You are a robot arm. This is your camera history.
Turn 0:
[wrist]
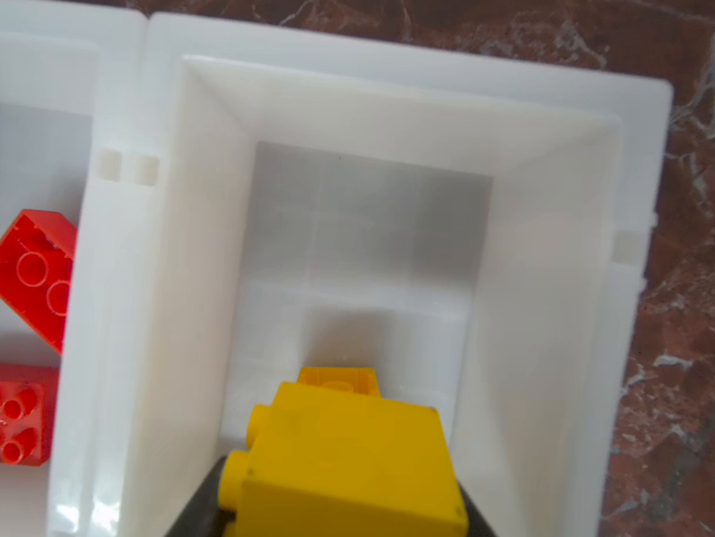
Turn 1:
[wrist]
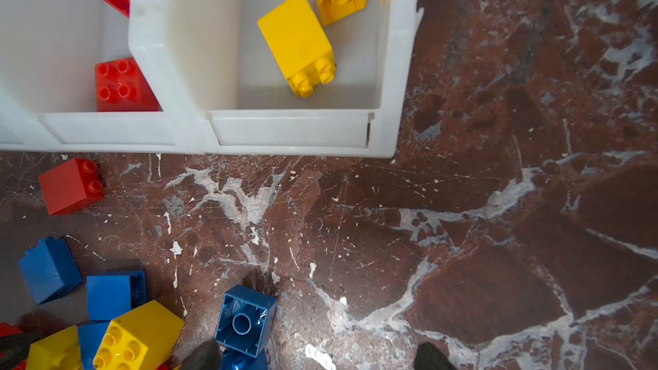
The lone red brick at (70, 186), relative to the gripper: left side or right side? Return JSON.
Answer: {"answer": "left"}
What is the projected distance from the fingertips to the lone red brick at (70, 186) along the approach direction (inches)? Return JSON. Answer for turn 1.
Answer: {"answer_in": 5.4}
